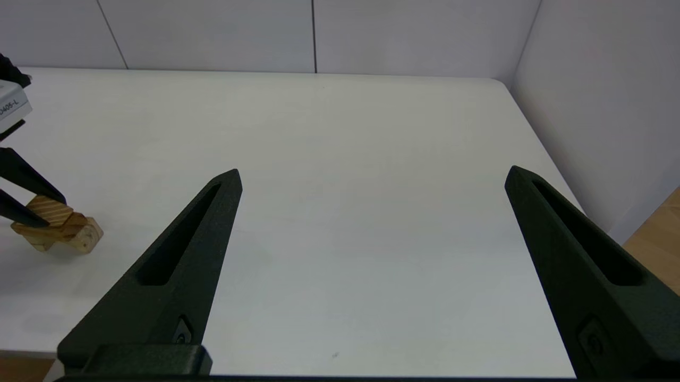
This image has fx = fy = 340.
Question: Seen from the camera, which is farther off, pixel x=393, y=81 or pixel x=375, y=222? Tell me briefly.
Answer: I think pixel x=393, y=81.

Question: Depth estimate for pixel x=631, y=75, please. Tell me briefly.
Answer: 386 millimetres or so.

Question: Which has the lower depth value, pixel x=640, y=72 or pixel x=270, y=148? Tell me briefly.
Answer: That's pixel x=640, y=72.

